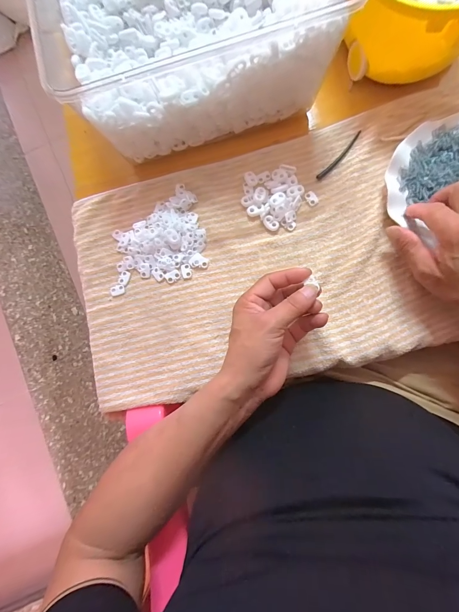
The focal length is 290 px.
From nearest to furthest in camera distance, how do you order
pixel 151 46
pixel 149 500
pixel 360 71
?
pixel 149 500 < pixel 151 46 < pixel 360 71

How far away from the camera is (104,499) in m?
0.278

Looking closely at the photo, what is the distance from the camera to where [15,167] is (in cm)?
105.8

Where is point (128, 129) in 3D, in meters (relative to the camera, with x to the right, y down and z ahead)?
(-0.114, -0.199, 0.325)

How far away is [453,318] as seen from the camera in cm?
32.5

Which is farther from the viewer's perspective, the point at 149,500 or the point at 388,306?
the point at 388,306

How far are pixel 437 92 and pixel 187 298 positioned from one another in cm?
41.8

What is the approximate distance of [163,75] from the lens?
309 millimetres

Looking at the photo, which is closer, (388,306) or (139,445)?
(139,445)

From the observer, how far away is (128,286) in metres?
0.372

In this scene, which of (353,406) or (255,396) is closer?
(255,396)

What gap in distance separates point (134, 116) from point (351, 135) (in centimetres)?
26.9

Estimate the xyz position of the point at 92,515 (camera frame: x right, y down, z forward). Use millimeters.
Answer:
(-130, 199, 273)

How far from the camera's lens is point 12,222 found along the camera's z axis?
3.299ft

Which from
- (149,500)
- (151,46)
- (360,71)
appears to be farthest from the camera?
(360,71)

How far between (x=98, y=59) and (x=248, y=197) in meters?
0.223

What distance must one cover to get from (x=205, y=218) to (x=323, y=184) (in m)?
0.157

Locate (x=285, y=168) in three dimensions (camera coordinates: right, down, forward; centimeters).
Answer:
(7.2, -17.6, 36.7)

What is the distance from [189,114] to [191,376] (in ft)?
0.991

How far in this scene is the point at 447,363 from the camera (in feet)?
1.180

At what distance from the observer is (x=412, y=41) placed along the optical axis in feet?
1.017

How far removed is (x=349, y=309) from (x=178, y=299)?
20.9 cm

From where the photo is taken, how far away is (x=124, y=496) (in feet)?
0.902
